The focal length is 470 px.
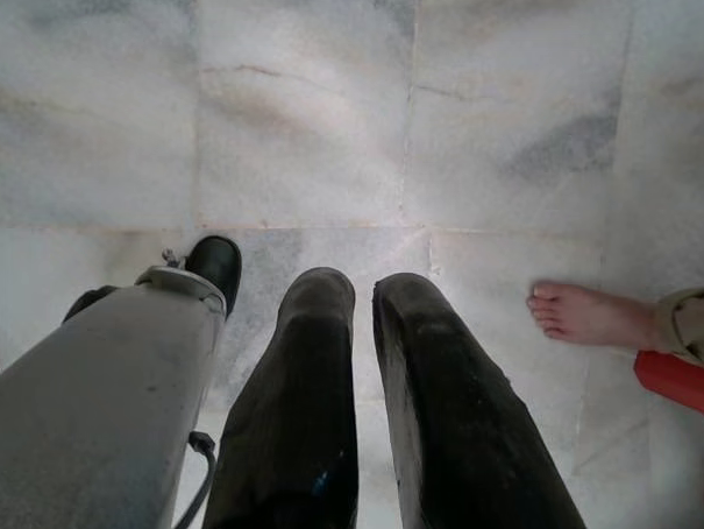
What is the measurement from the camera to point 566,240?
2.305 feet

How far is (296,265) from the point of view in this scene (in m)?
0.656

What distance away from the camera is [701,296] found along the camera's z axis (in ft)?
1.751

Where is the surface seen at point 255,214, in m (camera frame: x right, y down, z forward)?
(-0.134, -0.068, 0.639)

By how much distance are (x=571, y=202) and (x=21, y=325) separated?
79.8cm

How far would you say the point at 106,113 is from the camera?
59.4 centimetres

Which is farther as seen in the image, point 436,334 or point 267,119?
point 267,119

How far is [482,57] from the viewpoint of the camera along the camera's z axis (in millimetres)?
650

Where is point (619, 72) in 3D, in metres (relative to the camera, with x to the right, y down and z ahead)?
(0.397, -0.285, 0.687)

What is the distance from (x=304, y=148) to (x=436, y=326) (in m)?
0.592

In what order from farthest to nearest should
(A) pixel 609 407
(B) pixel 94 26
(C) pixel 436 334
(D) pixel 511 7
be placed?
(A) pixel 609 407
(D) pixel 511 7
(B) pixel 94 26
(C) pixel 436 334

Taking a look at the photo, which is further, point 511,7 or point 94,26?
point 511,7

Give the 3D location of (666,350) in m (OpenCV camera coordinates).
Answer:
(0.393, 0.107, 0.582)

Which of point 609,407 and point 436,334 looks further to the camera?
point 609,407

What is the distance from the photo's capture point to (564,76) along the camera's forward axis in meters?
0.673

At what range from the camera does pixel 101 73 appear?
58.7cm

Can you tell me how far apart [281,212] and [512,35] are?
41.2 cm

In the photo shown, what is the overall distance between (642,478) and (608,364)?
0.738 ft

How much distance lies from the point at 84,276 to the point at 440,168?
1.678 feet

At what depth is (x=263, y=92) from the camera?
0.618 metres

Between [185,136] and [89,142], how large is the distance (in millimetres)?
123

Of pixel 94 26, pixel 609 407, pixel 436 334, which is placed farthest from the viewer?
pixel 609 407

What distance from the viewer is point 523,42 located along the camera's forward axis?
65.7 centimetres
